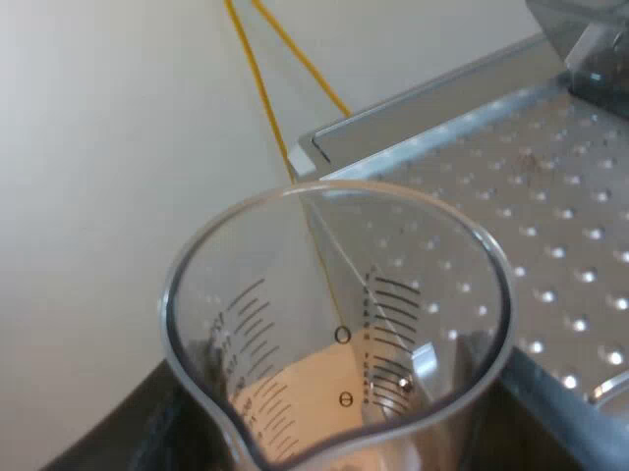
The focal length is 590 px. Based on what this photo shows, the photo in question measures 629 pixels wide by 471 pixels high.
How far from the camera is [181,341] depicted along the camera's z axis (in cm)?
9.3

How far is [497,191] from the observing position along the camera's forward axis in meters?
0.29

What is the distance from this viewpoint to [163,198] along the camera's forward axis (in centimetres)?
101.1

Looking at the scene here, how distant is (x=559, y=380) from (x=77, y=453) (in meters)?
0.16

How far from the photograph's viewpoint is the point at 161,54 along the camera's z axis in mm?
901

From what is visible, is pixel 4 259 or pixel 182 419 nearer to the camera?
pixel 182 419

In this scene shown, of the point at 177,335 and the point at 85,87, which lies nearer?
the point at 177,335

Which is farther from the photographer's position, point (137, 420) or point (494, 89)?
point (494, 89)

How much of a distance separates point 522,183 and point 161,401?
0.24 metres

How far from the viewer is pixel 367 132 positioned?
37.3 cm

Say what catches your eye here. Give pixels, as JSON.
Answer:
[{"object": "measuring glass", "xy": [338, 323]}]

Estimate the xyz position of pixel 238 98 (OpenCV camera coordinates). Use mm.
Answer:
(-136, -246, 967)

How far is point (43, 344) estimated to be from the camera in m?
1.08

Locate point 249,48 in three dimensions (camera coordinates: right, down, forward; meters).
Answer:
(-0.113, -0.310, 0.919)

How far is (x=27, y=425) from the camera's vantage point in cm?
115.5

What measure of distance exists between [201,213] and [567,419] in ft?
3.27

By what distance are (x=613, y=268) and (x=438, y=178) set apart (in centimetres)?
10.9

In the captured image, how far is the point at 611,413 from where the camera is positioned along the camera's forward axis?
180 mm
